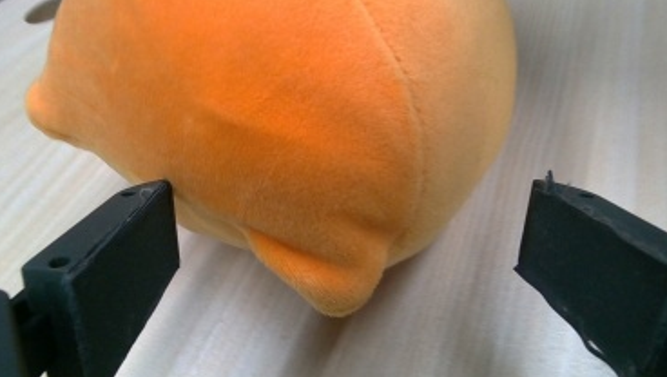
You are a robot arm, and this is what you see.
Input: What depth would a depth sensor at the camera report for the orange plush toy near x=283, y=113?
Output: 2.8 in
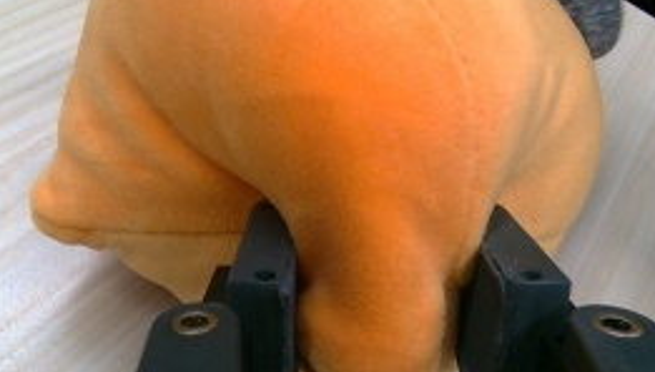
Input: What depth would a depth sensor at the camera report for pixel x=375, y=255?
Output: 3.1 in
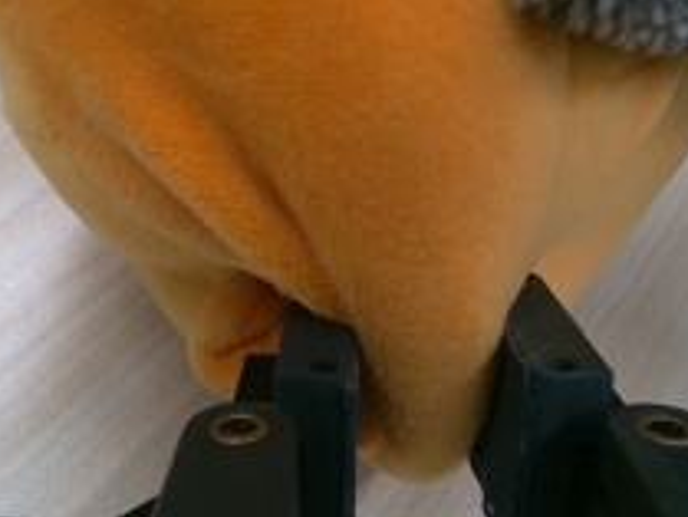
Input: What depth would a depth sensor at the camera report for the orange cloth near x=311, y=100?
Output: 3.3 in
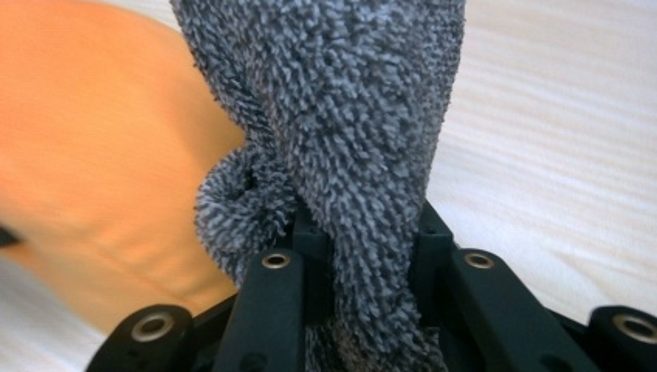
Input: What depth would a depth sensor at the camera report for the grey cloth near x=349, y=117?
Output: 2.8 in
